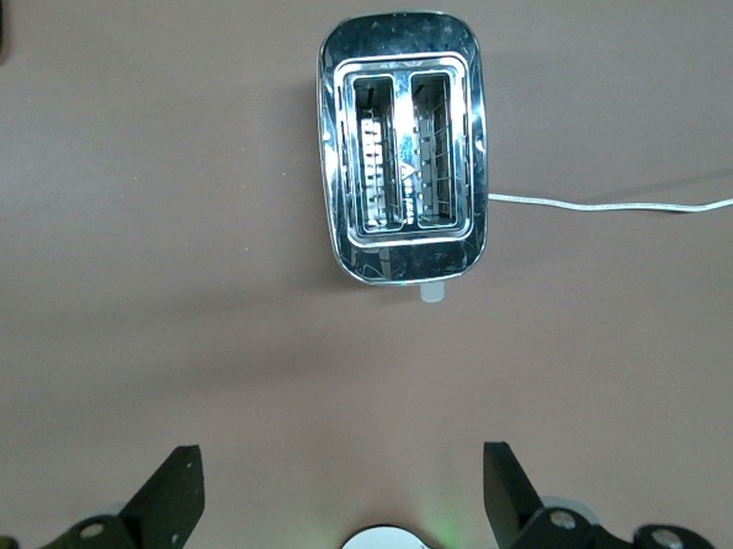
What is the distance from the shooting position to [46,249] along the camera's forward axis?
2.056 ft

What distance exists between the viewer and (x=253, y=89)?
1.962ft

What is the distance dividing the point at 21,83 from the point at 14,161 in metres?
0.097

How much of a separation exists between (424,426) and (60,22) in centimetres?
70.0

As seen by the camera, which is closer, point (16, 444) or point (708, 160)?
point (708, 160)

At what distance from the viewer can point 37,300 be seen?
25.12 inches

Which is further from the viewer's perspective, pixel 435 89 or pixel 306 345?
pixel 306 345

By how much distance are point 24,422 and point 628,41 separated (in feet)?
3.143

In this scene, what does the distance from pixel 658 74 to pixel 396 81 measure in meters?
0.399

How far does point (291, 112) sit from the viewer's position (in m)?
0.604

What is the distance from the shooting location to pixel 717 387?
679 mm

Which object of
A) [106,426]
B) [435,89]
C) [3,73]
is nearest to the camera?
[435,89]

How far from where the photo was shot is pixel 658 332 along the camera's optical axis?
0.663 m

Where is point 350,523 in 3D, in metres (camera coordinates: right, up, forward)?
(-0.024, -0.374, 0.707)

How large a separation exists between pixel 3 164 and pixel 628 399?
35.58 inches

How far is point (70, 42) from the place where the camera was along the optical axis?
58.5cm

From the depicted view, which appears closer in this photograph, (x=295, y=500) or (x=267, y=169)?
(x=267, y=169)

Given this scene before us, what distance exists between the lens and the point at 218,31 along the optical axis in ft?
1.922

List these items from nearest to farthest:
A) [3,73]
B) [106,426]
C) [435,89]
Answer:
[435,89] < [3,73] < [106,426]

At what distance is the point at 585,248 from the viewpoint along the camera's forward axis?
640 mm

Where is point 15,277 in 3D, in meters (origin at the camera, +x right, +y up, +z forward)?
(-0.464, -0.004, 0.632)

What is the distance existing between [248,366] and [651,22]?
68.9 centimetres

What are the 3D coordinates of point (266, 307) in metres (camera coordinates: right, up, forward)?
(-0.135, -0.044, 0.647)
